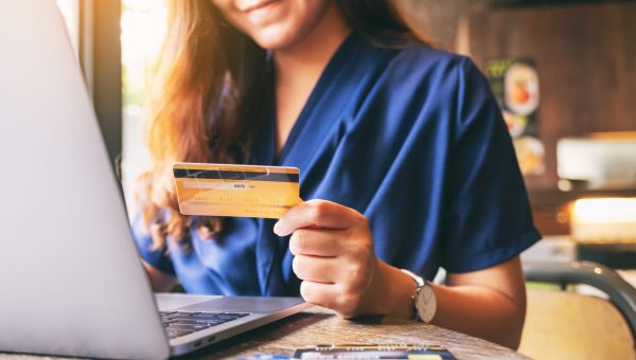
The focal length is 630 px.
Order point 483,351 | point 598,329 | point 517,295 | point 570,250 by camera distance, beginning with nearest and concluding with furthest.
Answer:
point 483,351 < point 517,295 < point 598,329 < point 570,250

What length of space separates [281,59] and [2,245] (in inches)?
30.5

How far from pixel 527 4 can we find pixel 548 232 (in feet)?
5.70

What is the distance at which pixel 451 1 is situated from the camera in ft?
14.7

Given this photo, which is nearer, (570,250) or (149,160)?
(149,160)

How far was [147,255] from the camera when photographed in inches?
45.6

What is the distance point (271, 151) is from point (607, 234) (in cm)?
342

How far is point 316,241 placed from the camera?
0.58 metres

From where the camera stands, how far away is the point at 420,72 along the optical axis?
1006 millimetres

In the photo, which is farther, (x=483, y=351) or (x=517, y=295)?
(x=517, y=295)

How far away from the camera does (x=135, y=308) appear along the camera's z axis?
1.35ft

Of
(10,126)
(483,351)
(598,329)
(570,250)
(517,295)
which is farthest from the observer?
(570,250)

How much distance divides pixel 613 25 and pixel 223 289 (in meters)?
3.95

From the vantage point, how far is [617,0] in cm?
426

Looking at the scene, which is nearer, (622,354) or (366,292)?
(366,292)

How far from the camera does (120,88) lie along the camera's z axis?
1.66m

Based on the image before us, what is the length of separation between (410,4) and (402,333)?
4.16 m

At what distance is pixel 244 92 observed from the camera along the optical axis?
44.5 inches

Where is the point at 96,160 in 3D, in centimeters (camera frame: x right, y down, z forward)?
(-14, -1, 39)

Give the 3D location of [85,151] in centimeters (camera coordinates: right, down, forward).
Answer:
(-14, -2, 39)

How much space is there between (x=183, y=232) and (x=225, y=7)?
0.38 meters

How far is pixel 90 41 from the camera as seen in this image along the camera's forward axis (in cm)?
162

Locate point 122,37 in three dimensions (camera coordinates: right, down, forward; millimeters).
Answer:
(-524, -382, 1688)
